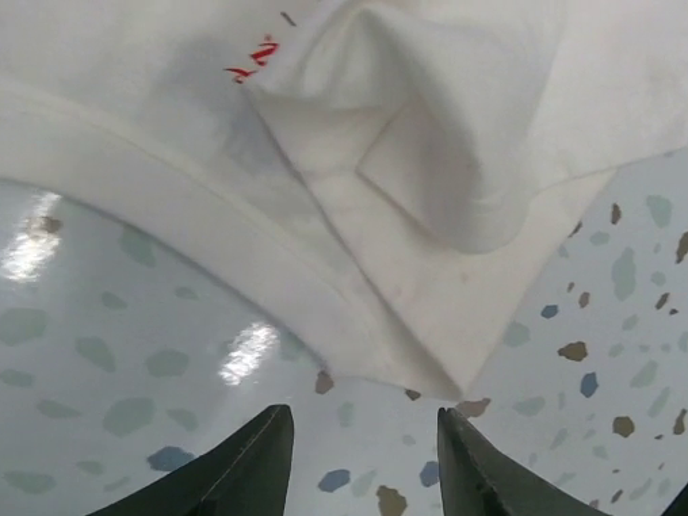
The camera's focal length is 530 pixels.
Is the fabric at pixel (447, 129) right of the gripper or left of it? Reply in plain English. Pretty sure it's right.
In gripper-forward terms, how far away is the fabric from the tips in centimetres? No need to be exact. Reply in plain English. About 7 cm.
